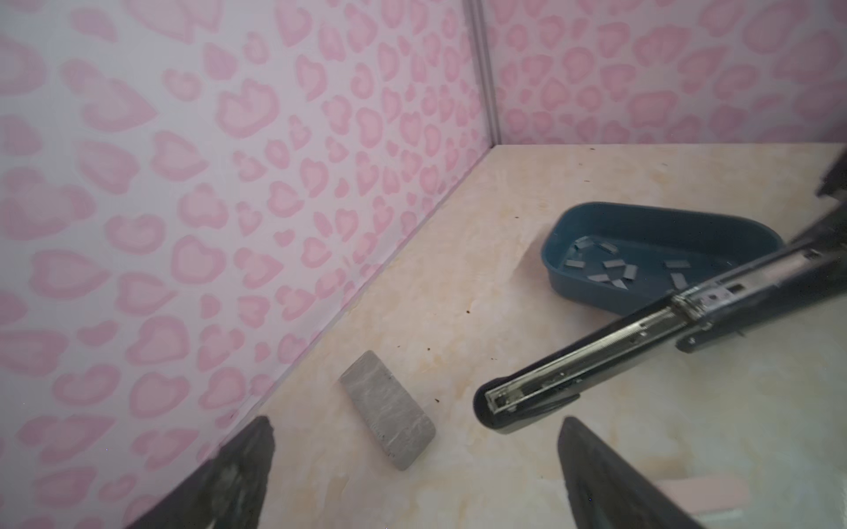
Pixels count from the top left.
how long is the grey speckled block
16.0cm.
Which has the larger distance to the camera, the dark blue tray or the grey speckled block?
The dark blue tray.
